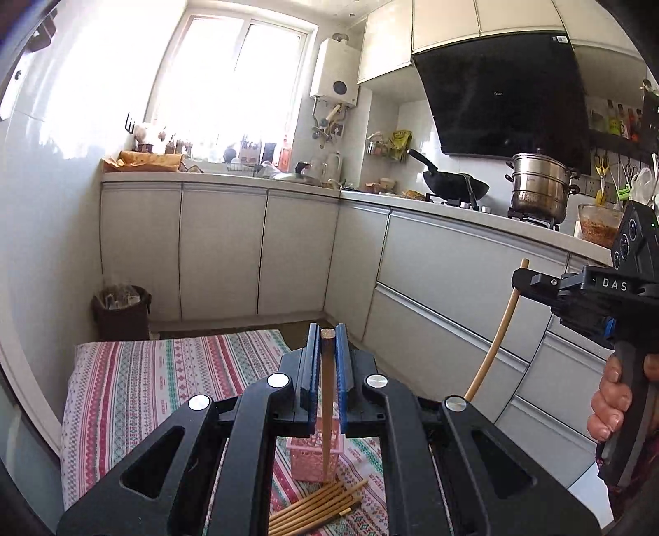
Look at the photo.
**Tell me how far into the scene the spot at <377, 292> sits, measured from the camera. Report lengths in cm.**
110.5 centimeters

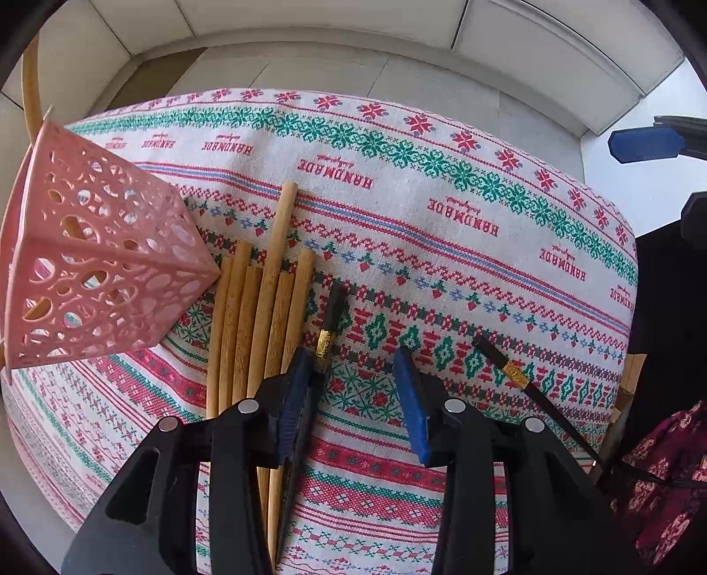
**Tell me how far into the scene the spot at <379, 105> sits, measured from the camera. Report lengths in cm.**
13.7 centimeters

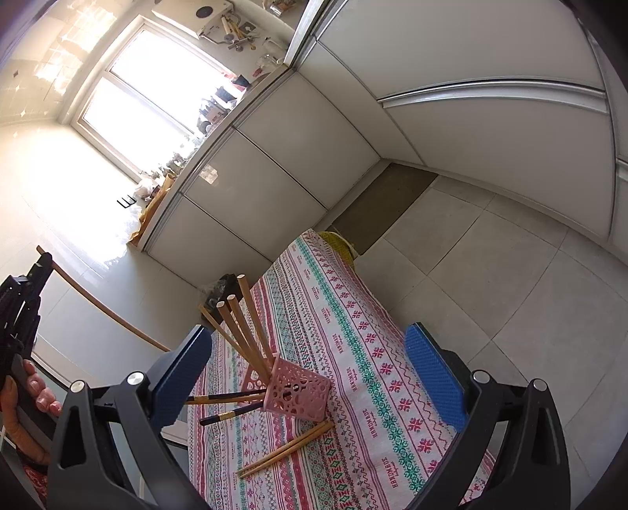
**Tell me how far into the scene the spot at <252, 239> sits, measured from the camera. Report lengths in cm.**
120.7 centimeters

